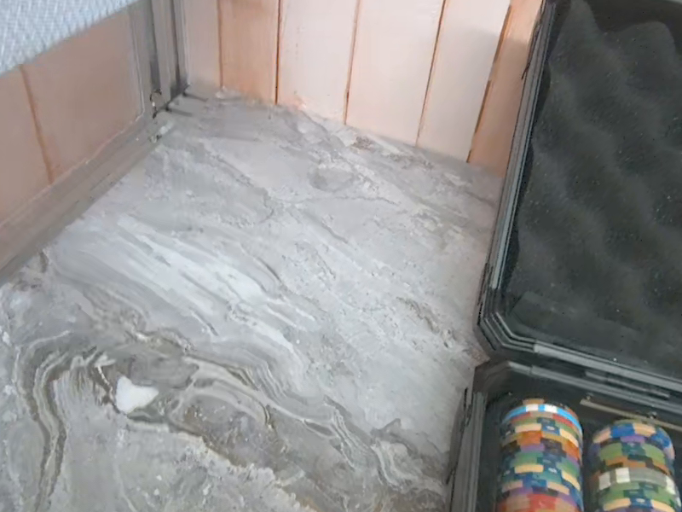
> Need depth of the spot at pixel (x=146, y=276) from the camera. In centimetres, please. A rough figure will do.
around 36 centimetres
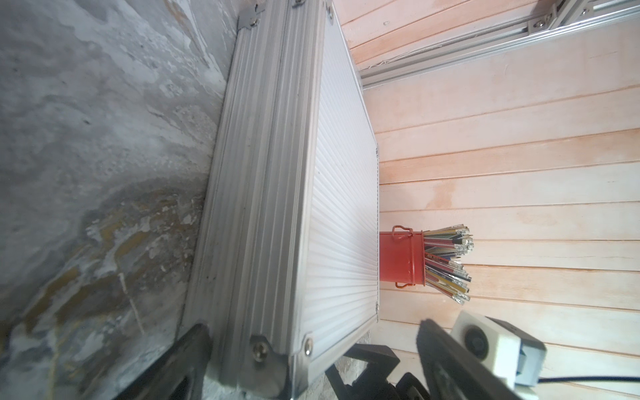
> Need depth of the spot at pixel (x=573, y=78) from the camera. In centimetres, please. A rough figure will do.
around 44 centimetres
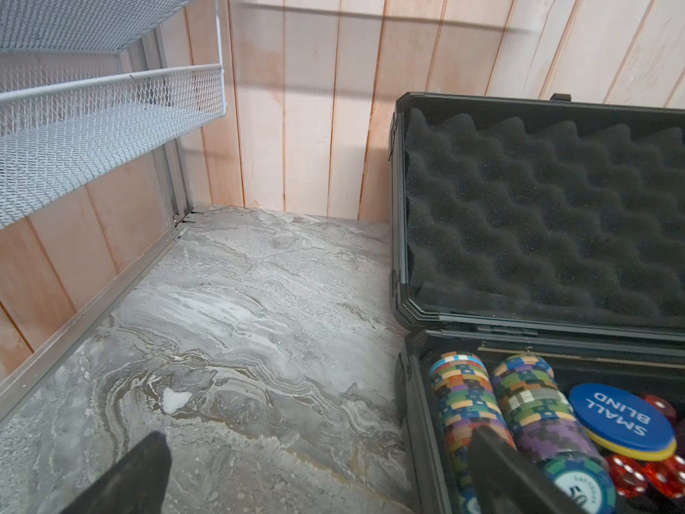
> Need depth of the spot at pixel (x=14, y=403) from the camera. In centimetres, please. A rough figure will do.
around 19 centimetres
